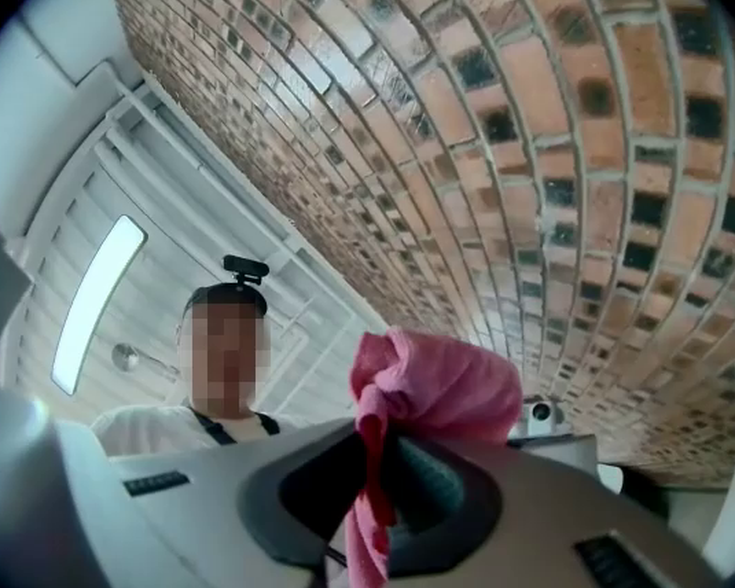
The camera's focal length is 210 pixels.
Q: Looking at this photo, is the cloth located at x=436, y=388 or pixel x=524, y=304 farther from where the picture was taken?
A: pixel x=524, y=304
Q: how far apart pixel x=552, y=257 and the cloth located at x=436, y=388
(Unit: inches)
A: 14.1in
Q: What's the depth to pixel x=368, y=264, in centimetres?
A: 90.7cm
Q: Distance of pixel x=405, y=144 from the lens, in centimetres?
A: 31.9cm
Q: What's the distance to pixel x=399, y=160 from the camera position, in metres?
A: 0.357m
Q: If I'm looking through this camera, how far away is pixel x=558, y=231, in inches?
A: 9.6in
